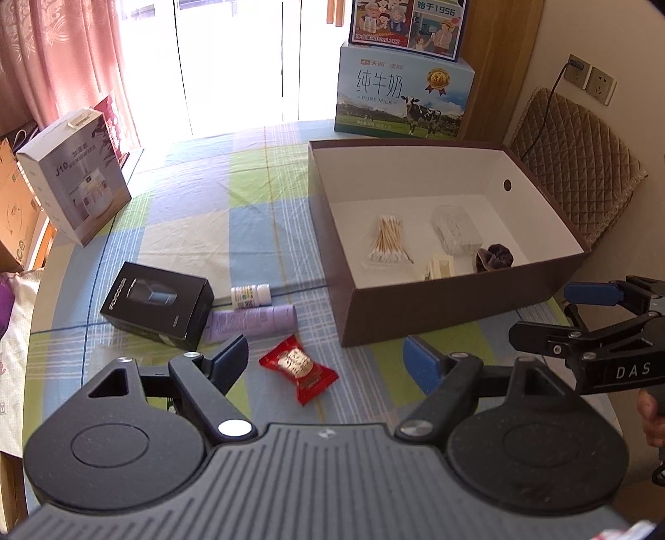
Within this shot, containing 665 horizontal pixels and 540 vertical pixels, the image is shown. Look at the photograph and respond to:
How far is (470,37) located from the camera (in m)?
0.58

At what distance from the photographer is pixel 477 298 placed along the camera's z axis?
0.31 m

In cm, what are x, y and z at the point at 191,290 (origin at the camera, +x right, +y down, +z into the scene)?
(-15.2, 2.8, 32.4)

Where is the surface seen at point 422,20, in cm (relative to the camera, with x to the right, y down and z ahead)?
(18.6, -47.7, 44.3)

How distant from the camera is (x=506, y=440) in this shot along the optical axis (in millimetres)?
50

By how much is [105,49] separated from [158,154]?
3.035 feet

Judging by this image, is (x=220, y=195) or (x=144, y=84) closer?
(x=220, y=195)

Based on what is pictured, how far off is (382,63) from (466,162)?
0.26 m

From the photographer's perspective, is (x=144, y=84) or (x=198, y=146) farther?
(x=144, y=84)

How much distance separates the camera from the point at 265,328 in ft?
1.09

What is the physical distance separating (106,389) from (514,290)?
38.2 cm

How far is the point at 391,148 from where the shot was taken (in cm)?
42.0

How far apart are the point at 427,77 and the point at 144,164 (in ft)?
1.97

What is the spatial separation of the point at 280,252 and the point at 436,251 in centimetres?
22.5

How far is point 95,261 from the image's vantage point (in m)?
0.39

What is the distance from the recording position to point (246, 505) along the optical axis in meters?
0.04

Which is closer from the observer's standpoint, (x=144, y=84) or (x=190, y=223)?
(x=190, y=223)

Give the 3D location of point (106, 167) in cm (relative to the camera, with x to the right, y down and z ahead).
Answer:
(-35.8, -15.8, 39.0)

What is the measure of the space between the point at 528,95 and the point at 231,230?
3.193ft

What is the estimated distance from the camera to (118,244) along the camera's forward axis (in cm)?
41.2

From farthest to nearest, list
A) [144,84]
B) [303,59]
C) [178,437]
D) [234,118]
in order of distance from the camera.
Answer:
[234,118]
[303,59]
[144,84]
[178,437]

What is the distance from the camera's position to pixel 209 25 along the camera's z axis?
1104mm

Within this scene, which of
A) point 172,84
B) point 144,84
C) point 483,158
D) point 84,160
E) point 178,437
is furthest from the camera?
point 172,84
